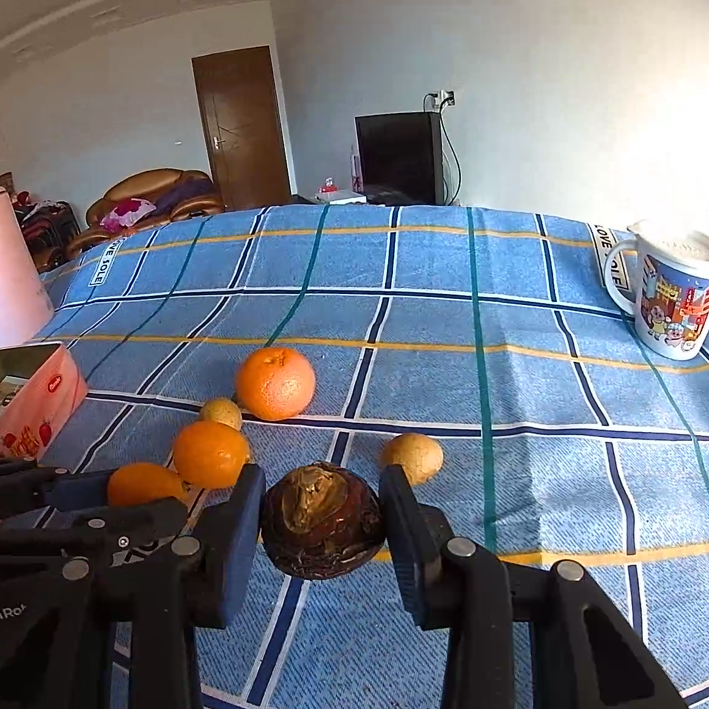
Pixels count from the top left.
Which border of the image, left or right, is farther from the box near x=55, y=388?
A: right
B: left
A: right
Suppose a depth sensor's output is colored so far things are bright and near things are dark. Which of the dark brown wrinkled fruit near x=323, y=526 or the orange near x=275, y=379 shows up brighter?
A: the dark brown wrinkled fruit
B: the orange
B: the orange
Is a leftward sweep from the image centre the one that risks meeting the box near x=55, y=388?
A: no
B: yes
B: yes
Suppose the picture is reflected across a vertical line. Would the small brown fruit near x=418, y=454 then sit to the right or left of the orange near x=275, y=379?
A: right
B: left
B: left
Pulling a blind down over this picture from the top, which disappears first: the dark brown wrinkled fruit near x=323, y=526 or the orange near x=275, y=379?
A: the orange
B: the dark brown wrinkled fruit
A: the orange
